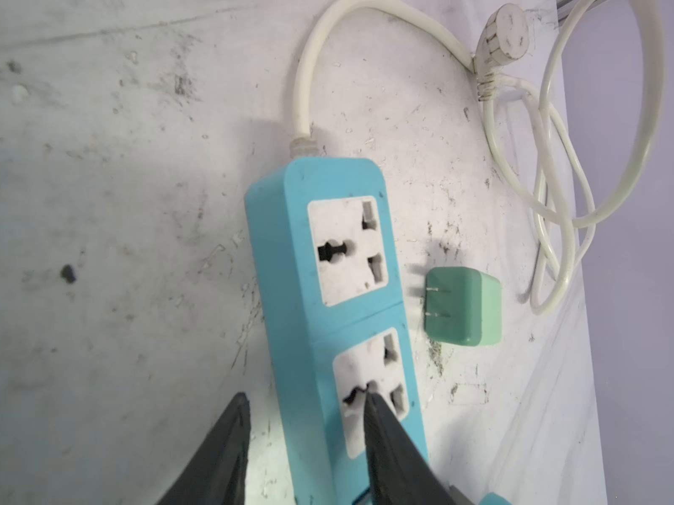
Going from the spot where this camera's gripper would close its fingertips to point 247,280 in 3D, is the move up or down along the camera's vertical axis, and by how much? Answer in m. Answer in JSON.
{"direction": "up", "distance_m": 0.039}

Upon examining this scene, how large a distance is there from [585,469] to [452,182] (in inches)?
14.65

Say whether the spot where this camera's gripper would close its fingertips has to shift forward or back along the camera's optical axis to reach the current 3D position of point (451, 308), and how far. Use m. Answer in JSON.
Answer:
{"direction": "forward", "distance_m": 0.077}

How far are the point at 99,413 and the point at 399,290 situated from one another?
108 mm

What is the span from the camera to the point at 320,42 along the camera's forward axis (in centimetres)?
13.2

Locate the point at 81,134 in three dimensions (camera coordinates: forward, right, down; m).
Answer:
(0.079, -0.078, -0.034)

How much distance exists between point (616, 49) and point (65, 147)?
0.640 m

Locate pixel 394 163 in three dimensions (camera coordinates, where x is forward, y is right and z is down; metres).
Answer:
(0.173, 0.033, -0.050)

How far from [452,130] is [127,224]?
216 millimetres

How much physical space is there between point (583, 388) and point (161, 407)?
0.467 m

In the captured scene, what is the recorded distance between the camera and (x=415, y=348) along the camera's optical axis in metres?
0.176

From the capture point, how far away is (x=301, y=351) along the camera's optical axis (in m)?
0.096

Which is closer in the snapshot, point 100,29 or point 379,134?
point 100,29

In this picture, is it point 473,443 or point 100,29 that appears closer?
point 100,29

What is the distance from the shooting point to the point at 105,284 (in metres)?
0.081

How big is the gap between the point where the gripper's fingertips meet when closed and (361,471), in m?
0.029

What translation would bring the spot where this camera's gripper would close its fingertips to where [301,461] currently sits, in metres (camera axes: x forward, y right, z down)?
(0.013, -0.004, 0.024)

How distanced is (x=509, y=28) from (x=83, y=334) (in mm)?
290

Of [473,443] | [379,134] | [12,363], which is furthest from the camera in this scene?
[473,443]

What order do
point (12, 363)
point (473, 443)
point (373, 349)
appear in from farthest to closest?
point (473, 443), point (373, 349), point (12, 363)

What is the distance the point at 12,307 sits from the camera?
6.8 cm

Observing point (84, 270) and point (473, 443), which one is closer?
point (84, 270)

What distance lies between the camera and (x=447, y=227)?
0.206 metres

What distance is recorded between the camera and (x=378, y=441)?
8.2 cm

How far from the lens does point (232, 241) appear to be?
0.107 meters

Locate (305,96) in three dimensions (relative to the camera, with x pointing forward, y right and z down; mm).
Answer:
(122, -14, -64)

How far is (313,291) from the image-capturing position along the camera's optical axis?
9.3 centimetres
